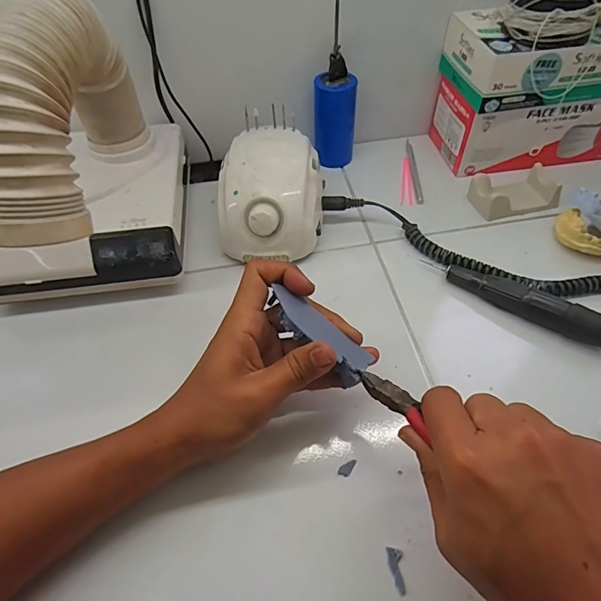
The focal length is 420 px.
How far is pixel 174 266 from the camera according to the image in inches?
15.83

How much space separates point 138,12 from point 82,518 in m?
0.442

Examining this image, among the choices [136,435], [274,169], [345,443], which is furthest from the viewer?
[274,169]

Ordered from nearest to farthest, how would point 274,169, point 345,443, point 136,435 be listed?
point 136,435
point 345,443
point 274,169

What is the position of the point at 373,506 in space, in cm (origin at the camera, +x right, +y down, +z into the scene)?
(5.2, 14.7, 30.4)

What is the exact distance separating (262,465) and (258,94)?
0.393 m

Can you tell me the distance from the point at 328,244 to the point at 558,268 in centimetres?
23.2

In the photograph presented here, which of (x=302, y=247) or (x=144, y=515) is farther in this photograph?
(x=302, y=247)

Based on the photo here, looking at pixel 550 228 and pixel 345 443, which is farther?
pixel 550 228

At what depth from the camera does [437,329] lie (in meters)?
0.390

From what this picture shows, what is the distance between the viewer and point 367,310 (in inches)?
16.12

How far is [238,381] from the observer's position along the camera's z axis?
0.917 ft

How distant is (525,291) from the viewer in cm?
38.1

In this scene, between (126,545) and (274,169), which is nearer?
(126,545)

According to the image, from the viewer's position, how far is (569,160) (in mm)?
524

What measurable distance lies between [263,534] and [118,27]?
0.479 m

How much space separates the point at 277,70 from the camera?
0.470 metres

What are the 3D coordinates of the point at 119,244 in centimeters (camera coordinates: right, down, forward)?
(-16.6, -5.2, 38.9)

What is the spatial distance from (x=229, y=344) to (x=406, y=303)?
0.633ft

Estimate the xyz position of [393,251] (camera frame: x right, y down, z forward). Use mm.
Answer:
(99, -52, 452)

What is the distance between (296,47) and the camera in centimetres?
45.8

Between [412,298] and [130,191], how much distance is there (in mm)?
299

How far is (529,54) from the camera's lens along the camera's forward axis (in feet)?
1.335
